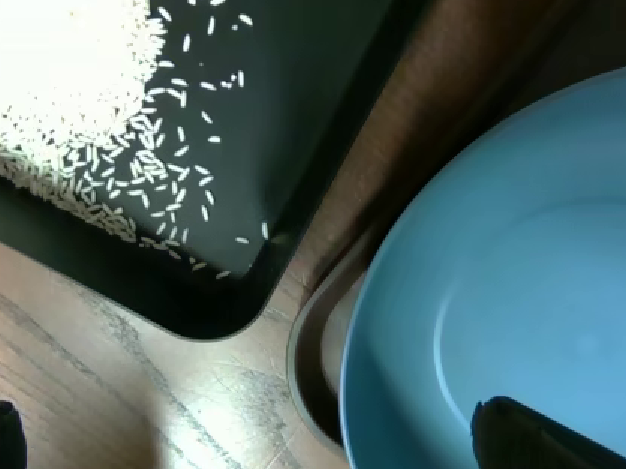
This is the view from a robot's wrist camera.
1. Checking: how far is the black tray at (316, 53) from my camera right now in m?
0.185
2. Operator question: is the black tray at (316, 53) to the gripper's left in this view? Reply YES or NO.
NO
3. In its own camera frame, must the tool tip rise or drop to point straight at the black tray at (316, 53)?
up
